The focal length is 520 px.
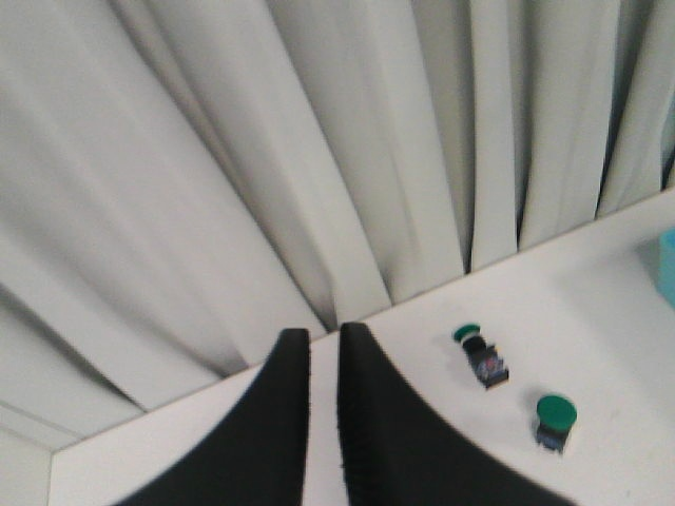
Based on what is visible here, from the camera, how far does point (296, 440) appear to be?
0.249 feet

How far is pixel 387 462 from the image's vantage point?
0.07 m

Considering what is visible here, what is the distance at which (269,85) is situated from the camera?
440mm

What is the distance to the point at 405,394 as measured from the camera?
8.7 cm

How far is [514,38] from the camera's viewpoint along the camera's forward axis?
538 millimetres

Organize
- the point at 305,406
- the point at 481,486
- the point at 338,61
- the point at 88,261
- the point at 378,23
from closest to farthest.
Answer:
the point at 481,486 → the point at 305,406 → the point at 378,23 → the point at 338,61 → the point at 88,261

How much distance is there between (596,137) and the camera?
635 millimetres

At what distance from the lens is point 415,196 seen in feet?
1.97

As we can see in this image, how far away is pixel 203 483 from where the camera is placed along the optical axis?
0.205ft

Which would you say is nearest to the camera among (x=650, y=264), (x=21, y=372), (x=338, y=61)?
(x=338, y=61)

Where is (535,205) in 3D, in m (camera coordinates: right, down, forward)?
(0.265, -0.033, 0.699)

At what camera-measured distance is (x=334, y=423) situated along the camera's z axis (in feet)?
2.21

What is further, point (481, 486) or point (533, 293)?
point (533, 293)

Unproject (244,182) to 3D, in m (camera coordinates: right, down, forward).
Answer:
(-0.100, -0.050, 0.552)

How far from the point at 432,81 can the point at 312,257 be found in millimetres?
252

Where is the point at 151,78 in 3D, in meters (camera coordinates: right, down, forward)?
(-0.153, -0.124, 0.426)

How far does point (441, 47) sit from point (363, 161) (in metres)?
0.14

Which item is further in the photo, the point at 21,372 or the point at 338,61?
the point at 21,372

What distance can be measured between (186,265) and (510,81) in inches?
15.96

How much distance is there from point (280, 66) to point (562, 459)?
0.51 meters

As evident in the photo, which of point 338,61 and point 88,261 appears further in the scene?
point 88,261

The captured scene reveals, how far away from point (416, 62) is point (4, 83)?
0.34 m

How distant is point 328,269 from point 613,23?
40.3 centimetres
